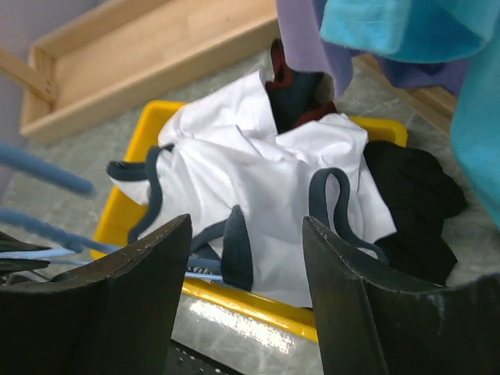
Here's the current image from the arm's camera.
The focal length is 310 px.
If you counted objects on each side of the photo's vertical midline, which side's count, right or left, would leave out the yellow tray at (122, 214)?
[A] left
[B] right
B
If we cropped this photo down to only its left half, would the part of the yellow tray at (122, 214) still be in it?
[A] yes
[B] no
A
